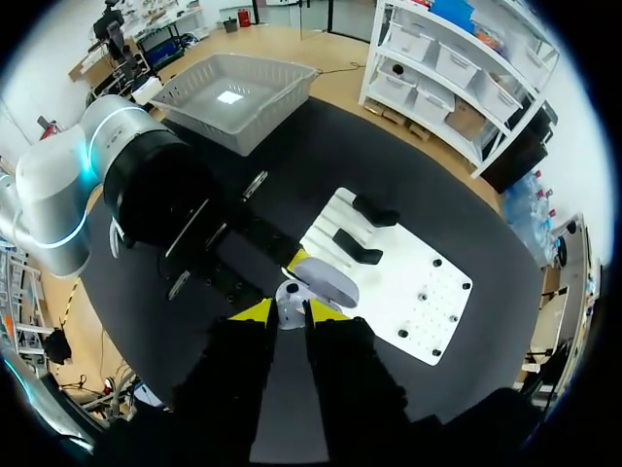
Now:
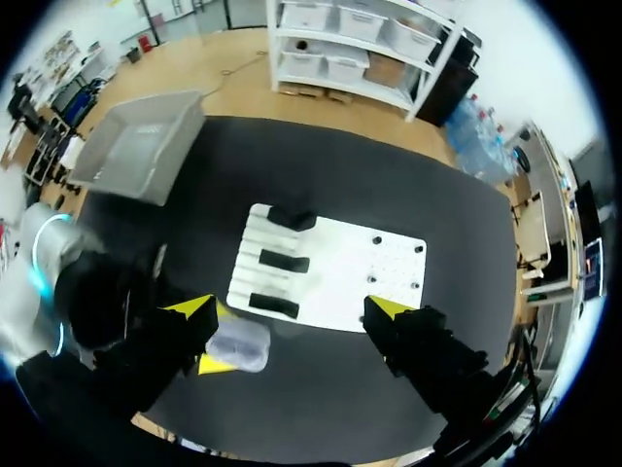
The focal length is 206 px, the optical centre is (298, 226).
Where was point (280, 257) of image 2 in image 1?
[352, 242]
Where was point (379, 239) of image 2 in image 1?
[439, 263]
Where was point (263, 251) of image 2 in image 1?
[340, 230]
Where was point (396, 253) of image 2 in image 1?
[447, 281]
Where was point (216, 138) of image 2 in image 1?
[314, 119]
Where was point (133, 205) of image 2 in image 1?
[213, 146]
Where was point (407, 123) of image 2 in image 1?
[472, 178]
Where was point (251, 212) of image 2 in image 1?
[336, 193]
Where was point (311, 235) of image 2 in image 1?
[385, 235]
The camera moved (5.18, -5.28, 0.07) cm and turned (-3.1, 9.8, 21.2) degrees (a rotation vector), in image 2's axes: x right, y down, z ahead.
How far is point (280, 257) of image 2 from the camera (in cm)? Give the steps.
Same point in image 1: (352, 242)
Lens distortion: small
Corrected for the turn = (352, 242) rotated by (3.1, -9.8, -21.2) degrees = (316, 217)
Shift in y = 217 − 257 = -40 px
Pixels from centre = 217 − 226 = -9 px
Depth = (focal length × move down − pixels from centre × move ahead) / shift = (206 × (-5.28) − (-9) × 0.07) / (-40) = (-1087.68 − (-0.63)) / (-40) = -1087.05 / (-40) = 27.2 cm
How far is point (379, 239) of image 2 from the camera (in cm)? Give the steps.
Same point in image 1: (439, 263)
Lens distortion: too large to triangulate
Depth by eye ≈ 29.4 cm
